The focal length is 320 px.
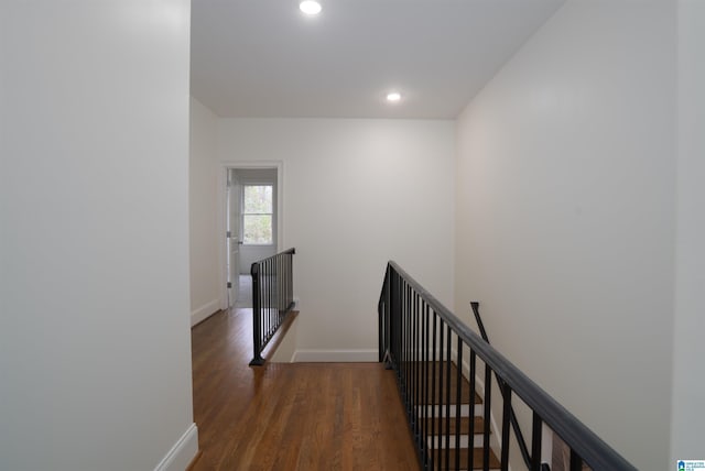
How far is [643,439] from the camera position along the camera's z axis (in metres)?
1.53

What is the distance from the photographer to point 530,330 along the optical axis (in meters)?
2.59

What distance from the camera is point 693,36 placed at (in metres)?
0.61

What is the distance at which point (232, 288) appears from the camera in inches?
191

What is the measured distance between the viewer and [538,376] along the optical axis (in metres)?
2.47

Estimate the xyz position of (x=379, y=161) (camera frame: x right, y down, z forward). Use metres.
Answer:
(0.38, -1.04, 4.54)

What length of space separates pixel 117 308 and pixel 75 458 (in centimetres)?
43

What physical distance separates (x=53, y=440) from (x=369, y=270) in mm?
3843

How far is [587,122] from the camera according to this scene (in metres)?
1.94

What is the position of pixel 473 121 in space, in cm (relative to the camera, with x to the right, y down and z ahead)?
(145, -137, 388)

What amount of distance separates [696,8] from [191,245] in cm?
411

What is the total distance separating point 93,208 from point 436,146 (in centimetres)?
424

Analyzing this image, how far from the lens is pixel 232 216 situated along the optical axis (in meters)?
4.85

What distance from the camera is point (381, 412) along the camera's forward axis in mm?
2135

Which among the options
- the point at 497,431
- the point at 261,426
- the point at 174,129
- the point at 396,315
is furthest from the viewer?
the point at 497,431

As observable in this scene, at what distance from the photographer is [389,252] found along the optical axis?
15.0ft

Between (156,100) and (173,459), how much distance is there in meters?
1.58

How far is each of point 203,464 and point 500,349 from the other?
8.53 feet

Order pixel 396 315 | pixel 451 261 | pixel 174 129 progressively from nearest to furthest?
pixel 174 129 → pixel 396 315 → pixel 451 261

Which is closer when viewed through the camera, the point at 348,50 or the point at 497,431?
the point at 348,50

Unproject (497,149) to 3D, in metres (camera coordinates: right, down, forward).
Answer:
(1.45, -0.87, 3.24)

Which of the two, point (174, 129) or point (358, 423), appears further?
point (358, 423)

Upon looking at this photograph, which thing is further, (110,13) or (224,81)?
(224,81)
